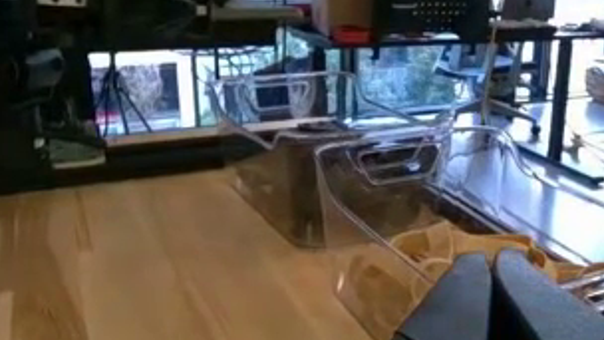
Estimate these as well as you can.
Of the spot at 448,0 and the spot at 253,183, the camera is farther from the spot at 448,0.
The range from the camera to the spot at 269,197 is 0.623 meters.
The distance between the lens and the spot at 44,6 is 0.559 meters.
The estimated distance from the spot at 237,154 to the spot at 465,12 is 2.097 meters.
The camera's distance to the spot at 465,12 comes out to 2.538 meters.
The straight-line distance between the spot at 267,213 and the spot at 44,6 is 0.251 meters.
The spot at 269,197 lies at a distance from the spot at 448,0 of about 2.086 meters.
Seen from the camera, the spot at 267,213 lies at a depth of 0.632 meters.
